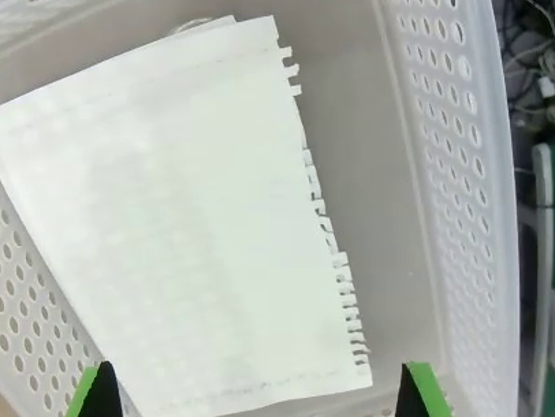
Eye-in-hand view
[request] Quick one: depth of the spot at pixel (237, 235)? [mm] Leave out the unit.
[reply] 235
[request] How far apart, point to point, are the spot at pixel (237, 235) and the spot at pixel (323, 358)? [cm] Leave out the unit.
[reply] 9.3
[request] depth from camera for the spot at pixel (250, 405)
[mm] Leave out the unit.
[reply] 282
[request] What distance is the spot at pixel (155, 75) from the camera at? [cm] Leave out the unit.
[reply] 19.9
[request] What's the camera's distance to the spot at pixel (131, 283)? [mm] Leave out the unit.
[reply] 239
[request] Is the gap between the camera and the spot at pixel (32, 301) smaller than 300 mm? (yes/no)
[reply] Yes
